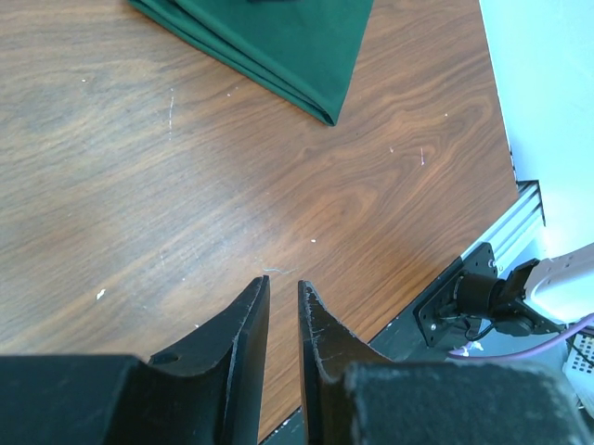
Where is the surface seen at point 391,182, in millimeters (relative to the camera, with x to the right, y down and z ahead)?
(115, -57, 472)

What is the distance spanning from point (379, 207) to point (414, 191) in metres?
0.071

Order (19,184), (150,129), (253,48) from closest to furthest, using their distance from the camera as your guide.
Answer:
(19,184)
(150,129)
(253,48)

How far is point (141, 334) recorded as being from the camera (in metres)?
0.312

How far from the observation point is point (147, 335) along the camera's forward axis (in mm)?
315

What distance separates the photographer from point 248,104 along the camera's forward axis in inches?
13.90

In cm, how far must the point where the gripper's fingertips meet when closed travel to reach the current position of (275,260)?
23.5

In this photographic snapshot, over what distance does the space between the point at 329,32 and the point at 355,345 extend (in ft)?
1.305

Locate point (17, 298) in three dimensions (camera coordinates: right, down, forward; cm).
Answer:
(-21.0, 5.3, 26.2)

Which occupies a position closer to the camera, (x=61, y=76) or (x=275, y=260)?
(x=61, y=76)

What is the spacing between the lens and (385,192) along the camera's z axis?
0.468 m

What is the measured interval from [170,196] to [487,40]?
561 millimetres

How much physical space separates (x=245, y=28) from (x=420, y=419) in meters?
0.371

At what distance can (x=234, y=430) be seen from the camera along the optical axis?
0.067 meters

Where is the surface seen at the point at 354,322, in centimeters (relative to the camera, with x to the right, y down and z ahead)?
(6.4, 12.1, 45.1)

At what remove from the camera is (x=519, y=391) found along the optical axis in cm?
3.2

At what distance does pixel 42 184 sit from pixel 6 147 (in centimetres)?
3.2

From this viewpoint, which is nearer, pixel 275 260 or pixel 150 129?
pixel 150 129

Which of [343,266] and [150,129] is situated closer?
[150,129]

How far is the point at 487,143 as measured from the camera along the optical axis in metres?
0.596

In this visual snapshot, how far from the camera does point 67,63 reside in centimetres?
26.9

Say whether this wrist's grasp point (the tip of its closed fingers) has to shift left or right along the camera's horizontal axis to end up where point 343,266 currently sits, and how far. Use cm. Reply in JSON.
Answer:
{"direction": "right", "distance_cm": 5.7}

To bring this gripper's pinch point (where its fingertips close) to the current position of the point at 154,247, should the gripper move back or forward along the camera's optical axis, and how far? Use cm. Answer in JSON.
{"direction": "forward", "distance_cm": 16.5}

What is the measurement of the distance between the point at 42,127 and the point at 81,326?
0.156 metres

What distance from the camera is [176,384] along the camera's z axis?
4.2 centimetres

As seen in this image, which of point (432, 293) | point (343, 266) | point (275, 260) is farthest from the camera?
point (432, 293)

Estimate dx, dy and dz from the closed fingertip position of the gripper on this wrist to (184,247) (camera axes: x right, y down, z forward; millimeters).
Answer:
(-100, -4, 180)
